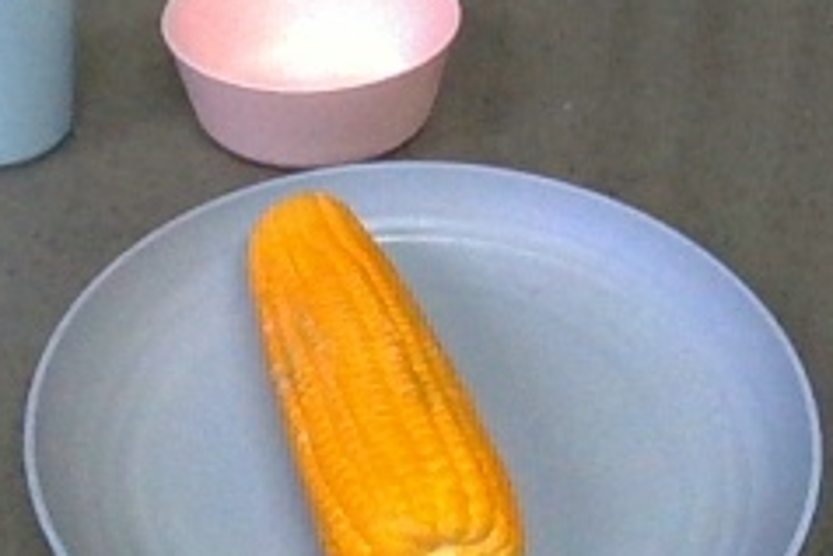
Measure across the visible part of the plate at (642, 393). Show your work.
Real size ≈ 22.1 cm
Opposite edges: (26, 454), (820, 454)
Size in pixels = 820 − 26 = 794 px
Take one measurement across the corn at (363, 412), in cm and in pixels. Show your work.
Real size ≈ 4.8 cm
Opposite edges: (292, 436), (458, 381)
Size in pixels = √((458 − 292)² + (436 − 381)²) = 175 px
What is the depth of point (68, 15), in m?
0.55
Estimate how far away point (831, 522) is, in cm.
39.9
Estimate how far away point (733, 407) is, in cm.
41.9
